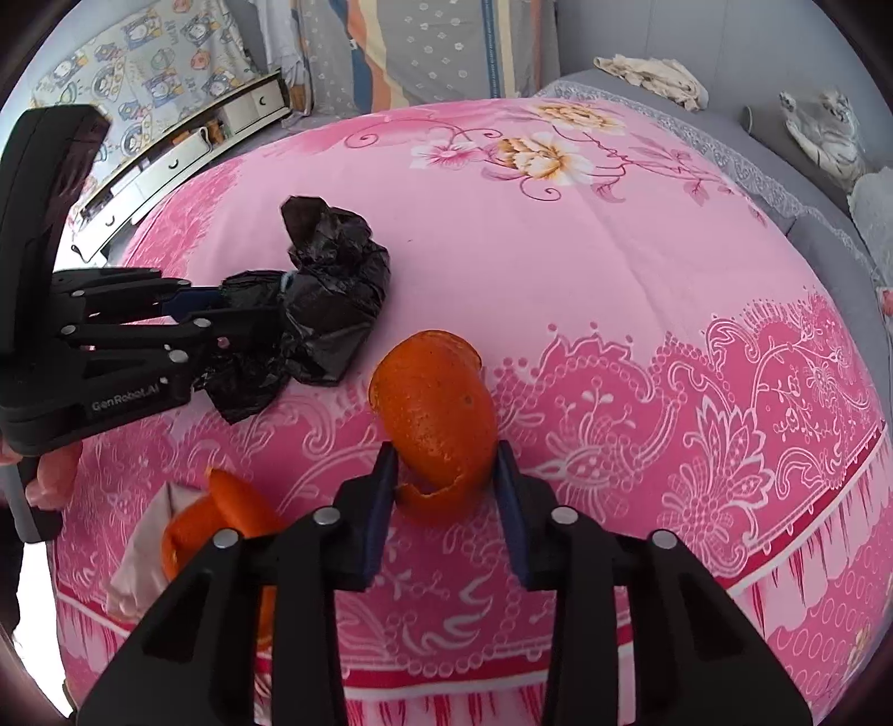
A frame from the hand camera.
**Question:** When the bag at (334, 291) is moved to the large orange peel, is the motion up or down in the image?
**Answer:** down

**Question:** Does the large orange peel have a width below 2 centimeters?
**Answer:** Nope.

